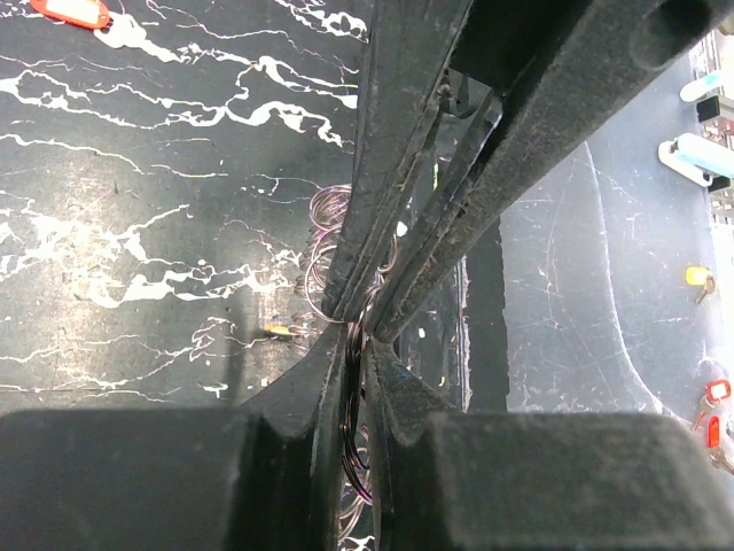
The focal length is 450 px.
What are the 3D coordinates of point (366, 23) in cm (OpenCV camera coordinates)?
(0.7, -24.1, 42.1)

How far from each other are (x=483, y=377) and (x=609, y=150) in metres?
0.344

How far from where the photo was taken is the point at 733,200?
647mm

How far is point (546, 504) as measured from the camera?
0.030 m

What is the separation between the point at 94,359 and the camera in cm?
28.8

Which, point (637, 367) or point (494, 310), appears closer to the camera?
point (494, 310)

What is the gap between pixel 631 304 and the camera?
0.524 meters

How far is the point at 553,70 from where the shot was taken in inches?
2.85

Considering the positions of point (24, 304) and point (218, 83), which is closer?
point (24, 304)

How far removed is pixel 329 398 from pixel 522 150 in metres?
0.060

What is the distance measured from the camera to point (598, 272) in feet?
1.665

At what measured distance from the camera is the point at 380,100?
0.082m

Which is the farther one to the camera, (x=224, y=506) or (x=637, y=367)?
(x=637, y=367)

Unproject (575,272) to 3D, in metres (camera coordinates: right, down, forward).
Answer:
(0.238, -0.007, 0.491)

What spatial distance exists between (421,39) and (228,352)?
286 mm

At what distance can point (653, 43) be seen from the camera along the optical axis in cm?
6.7

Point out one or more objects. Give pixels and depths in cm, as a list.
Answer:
- yellow key [696, 279]: 58.3 cm

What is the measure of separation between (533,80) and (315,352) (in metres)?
0.077
